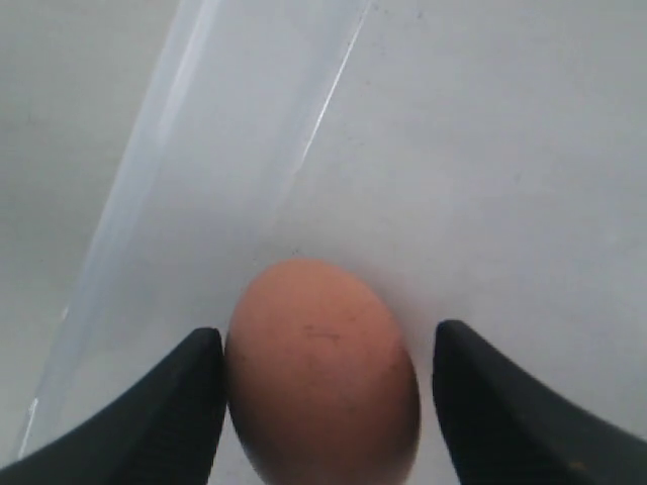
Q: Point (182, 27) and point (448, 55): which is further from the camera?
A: Point (182, 27)
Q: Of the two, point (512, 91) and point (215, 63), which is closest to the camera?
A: Point (512, 91)
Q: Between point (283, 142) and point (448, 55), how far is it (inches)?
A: 2.1 inches
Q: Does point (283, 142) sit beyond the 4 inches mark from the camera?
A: Yes
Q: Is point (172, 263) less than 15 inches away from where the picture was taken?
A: Yes
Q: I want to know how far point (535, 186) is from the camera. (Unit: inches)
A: 4.9 inches
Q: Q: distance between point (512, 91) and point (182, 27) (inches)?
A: 4.2 inches
